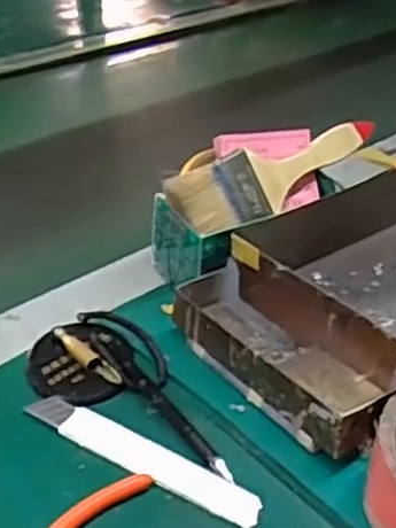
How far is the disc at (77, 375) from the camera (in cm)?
51.0
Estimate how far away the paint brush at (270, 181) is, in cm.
60.1
